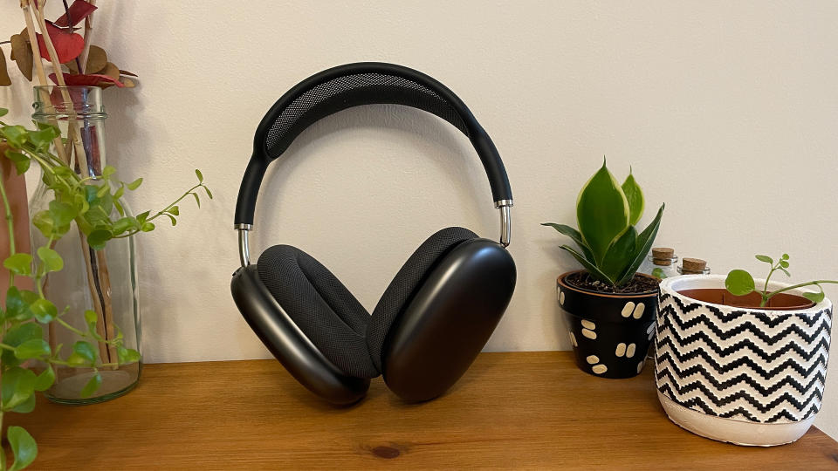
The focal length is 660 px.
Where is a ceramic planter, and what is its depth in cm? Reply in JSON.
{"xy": [740, 362], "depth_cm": 34.3}
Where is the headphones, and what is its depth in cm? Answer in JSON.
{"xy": [416, 295], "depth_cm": 35.5}
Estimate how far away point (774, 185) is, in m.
0.490
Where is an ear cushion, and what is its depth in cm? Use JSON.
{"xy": [408, 285], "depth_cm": 35.6}
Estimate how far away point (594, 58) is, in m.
0.463
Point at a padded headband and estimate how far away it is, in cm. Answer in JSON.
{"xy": [358, 93], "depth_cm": 43.5}
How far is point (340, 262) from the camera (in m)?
0.470
